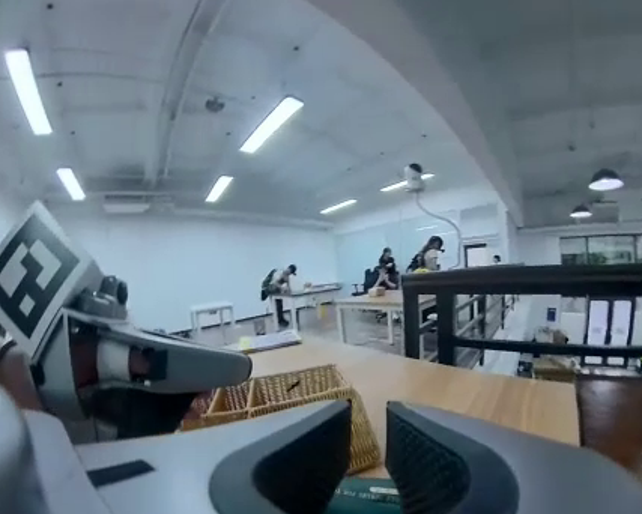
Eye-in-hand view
- The point at 348,158 — depth?
a: 5.05 metres b: 7.34 metres
- a: 5.05 metres
- If I'm looking through this camera, how far away is the point at 581,322?
a: 1.55 metres b: 3.41 metres c: 2.30 metres d: 1.04 metres
- b: 3.41 metres
- Work out how far the point at 555,427 is from the point at 475,245.
a: 5.36 metres b: 2.94 metres
- a: 5.36 metres
- Of the point at 388,169 and the point at 475,245, which one is farther from the camera?
a: the point at 388,169 b: the point at 475,245
- a: the point at 388,169
- How far does the camera sit from the point at 196,175?
a: 2.86 metres b: 15.54 metres c: 8.84 metres d: 5.03 metres
- d: 5.03 metres
